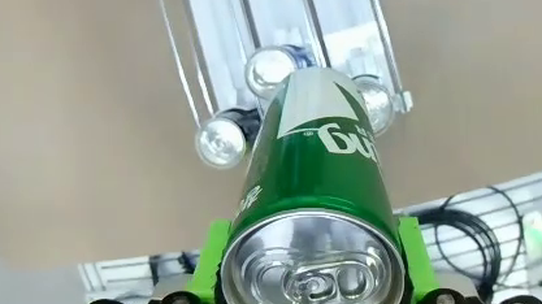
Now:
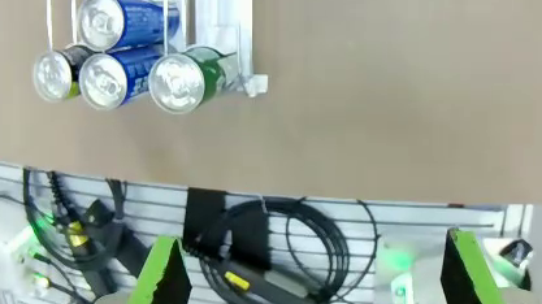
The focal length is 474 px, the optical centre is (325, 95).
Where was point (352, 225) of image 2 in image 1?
[495, 215]
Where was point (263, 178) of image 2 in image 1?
[427, 187]
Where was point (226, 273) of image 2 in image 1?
hidden
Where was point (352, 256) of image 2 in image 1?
[502, 244]
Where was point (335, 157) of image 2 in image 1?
[488, 147]
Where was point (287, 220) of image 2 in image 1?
[435, 229]
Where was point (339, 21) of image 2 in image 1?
[461, 24]
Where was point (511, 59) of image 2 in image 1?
out of view
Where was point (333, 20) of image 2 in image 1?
[455, 24]
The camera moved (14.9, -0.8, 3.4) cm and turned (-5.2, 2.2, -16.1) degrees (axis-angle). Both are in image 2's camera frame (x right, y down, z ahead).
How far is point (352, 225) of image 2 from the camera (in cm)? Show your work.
In image 1: (495, 215)
Lens distortion: too large to triangulate
Depth ≈ 70.8 cm
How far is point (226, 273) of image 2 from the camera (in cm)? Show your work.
In image 1: hidden, so can't triangulate
Depth ≈ 69.0 cm
